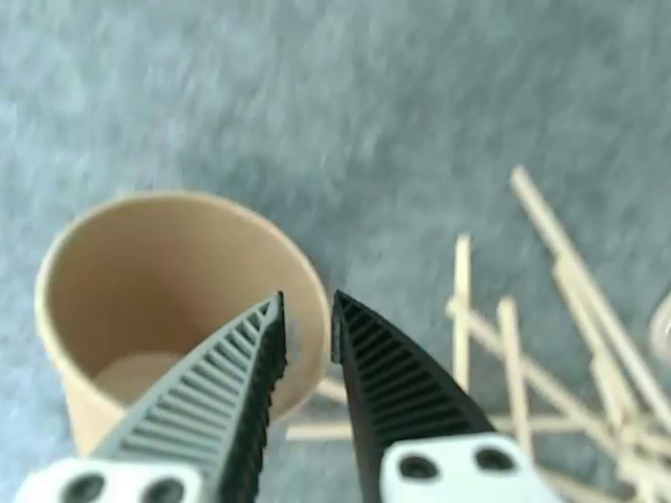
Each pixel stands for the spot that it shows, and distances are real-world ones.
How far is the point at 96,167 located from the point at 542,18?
16.5 centimetres

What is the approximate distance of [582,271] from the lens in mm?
189

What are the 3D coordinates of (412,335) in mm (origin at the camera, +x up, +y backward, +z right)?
(-34, -201, 33)

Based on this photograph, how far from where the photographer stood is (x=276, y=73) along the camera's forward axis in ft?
0.549

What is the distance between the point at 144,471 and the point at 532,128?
159 mm

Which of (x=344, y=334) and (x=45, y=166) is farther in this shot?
(x=45, y=166)

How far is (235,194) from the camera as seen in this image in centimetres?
18.1

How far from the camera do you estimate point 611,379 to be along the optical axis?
206 millimetres

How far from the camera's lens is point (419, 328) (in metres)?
0.200

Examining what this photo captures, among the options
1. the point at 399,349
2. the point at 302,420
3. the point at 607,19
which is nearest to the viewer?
the point at 399,349

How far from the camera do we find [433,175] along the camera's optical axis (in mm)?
177

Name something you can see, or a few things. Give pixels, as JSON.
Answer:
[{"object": "loose paper cup", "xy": [158, 272]}]

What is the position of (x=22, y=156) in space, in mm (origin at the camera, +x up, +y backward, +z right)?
(37, -175, -116)

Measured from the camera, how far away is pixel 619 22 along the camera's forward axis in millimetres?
158

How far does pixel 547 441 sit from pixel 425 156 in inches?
5.74

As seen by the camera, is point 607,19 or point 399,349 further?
point 607,19

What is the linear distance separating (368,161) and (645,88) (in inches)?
3.92

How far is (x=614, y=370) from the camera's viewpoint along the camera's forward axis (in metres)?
0.205
